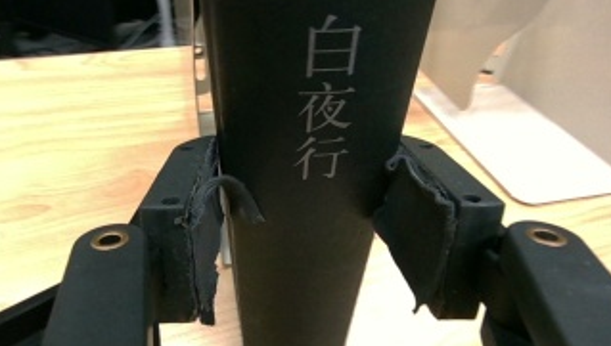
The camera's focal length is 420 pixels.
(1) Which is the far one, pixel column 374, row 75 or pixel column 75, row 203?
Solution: pixel column 75, row 203
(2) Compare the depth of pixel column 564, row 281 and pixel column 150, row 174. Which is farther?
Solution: pixel column 150, row 174
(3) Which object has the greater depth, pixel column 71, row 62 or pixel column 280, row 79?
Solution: pixel column 71, row 62
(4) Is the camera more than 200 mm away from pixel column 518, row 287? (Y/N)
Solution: N
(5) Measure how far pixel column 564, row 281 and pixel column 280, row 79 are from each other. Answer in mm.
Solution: 55 mm
